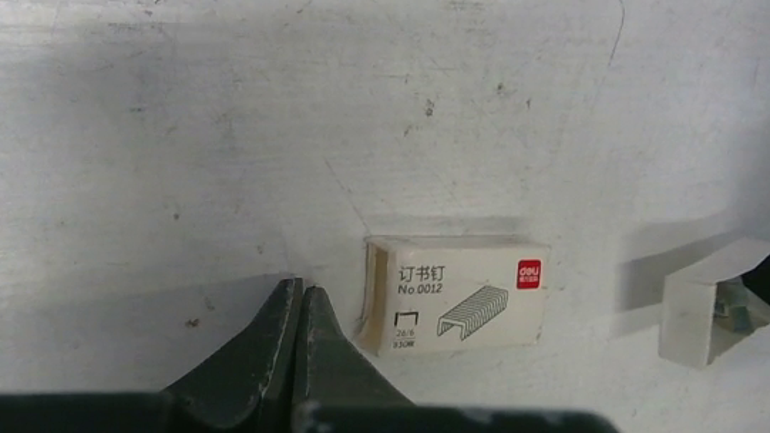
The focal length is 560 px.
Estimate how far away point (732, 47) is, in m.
0.188
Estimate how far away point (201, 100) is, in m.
0.131
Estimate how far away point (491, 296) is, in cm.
15.6
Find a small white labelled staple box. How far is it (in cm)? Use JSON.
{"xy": [440, 292], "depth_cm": 15.0}
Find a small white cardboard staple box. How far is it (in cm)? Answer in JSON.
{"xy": [696, 335], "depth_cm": 17.7}
